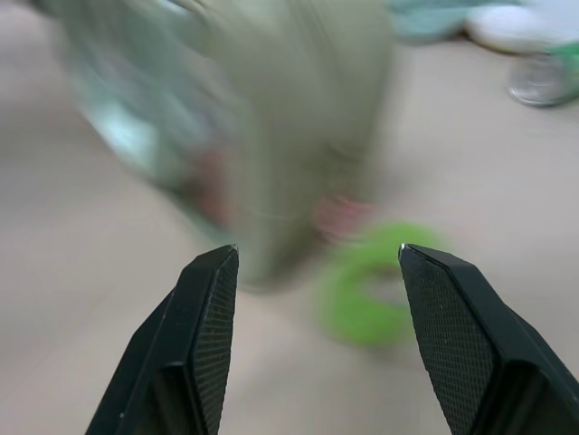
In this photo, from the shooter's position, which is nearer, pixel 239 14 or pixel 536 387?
pixel 536 387

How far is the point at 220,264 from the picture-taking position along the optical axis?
3.20 inches

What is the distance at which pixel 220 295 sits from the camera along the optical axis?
0.08m

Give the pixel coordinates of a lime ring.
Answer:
(371, 283)

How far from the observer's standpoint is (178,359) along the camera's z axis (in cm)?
5.9

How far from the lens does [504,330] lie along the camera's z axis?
0.06 m

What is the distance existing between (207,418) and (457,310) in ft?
0.17

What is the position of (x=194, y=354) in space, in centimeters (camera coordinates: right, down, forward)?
(-1.5, 2.3, 6.0)

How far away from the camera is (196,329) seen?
0.06 m

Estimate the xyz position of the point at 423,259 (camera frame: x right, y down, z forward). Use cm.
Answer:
(3.4, 1.0, 8.8)

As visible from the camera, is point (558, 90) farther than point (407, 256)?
Yes

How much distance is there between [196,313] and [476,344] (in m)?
0.05

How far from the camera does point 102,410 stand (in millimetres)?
55

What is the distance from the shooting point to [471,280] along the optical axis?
73mm

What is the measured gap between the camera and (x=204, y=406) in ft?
0.21

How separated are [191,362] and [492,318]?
0.05 meters

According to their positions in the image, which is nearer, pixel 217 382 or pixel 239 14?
pixel 217 382

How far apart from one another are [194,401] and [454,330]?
51mm
